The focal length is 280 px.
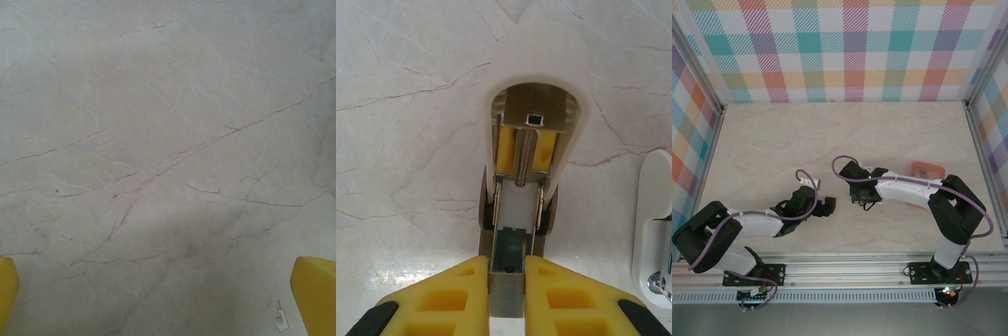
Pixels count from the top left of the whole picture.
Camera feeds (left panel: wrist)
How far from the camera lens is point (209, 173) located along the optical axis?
0.453ft

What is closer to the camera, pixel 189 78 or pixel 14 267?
pixel 14 267

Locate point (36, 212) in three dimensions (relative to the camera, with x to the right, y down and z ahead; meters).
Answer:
(-0.055, 0.019, 0.111)

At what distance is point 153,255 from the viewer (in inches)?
4.59

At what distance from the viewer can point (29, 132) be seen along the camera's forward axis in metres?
0.123

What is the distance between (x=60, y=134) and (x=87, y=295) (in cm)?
7.2

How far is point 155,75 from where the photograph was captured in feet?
0.502

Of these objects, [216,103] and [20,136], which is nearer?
[20,136]

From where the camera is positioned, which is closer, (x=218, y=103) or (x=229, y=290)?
(x=229, y=290)

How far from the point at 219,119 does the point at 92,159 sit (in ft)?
0.237

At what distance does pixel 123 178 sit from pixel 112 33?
0.292 feet

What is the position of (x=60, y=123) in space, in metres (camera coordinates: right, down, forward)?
(-0.052, -0.021, 0.128)

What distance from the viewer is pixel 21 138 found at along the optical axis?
121 millimetres

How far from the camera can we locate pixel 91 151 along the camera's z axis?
127mm

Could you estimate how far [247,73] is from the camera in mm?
171

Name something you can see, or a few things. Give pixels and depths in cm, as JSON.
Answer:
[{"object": "tiny white fleck", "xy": [280, 320], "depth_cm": 12.0}]

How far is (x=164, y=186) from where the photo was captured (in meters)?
0.129

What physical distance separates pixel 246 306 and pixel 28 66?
6.05 inches
